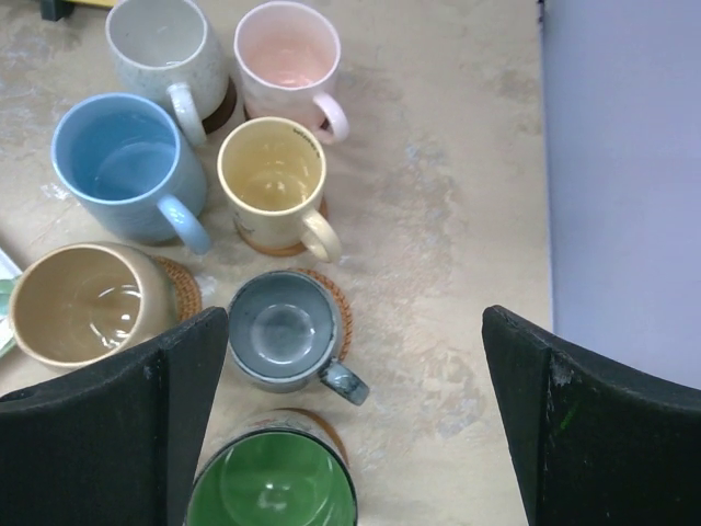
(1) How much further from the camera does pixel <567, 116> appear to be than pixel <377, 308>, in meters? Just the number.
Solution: 0.086
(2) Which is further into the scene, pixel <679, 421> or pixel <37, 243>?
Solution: pixel <37, 243>
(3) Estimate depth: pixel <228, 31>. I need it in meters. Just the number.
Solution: 0.459
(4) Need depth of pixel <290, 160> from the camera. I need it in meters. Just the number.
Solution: 0.382
